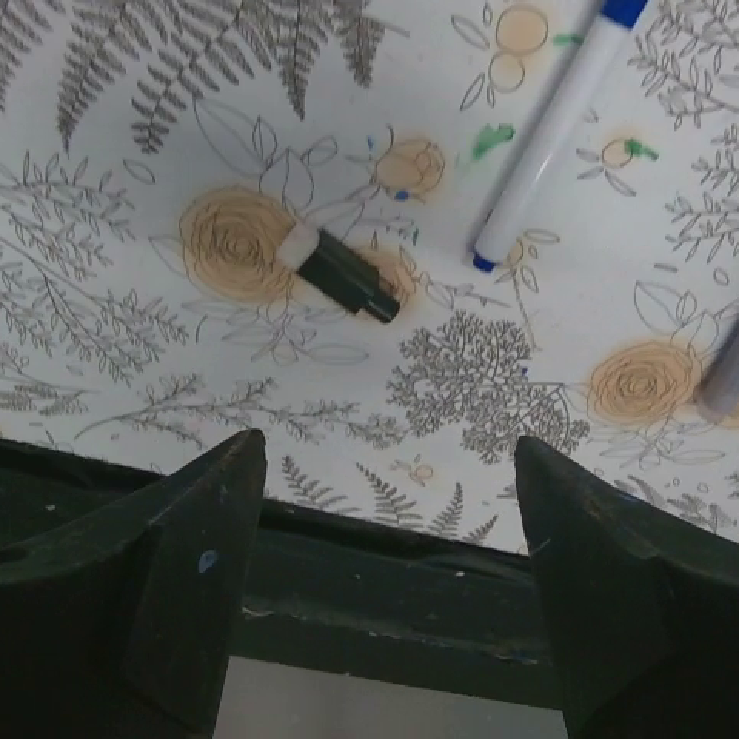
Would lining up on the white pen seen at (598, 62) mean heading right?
Yes

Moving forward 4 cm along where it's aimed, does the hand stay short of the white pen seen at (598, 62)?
Yes

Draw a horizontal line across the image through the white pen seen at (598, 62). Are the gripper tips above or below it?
Below

